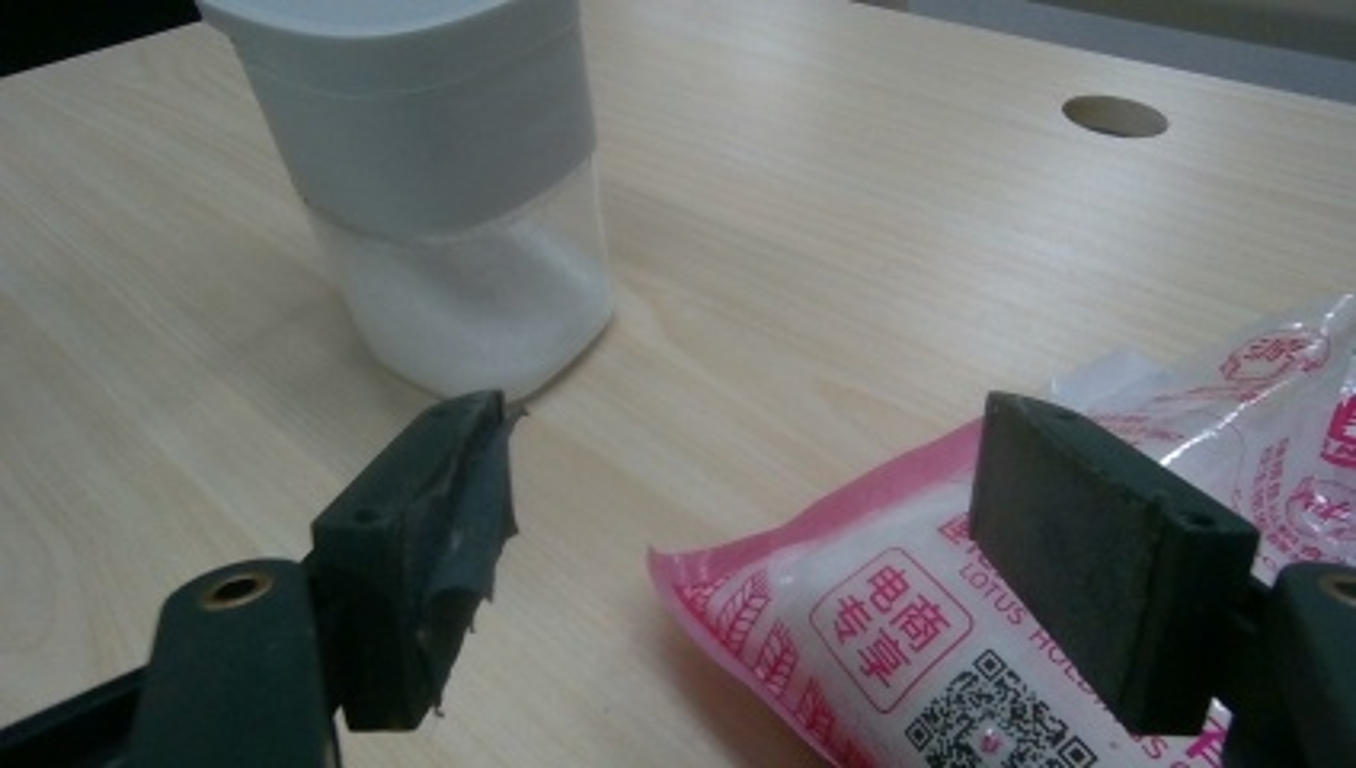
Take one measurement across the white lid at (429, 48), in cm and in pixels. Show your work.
Real size ~ 6.8 cm
Edges: (235, 48), (535, 48)
Size in the image = 535 - 235 = 300 px
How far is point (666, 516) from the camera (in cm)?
19.5
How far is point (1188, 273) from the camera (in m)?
0.27
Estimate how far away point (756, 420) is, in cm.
21.8
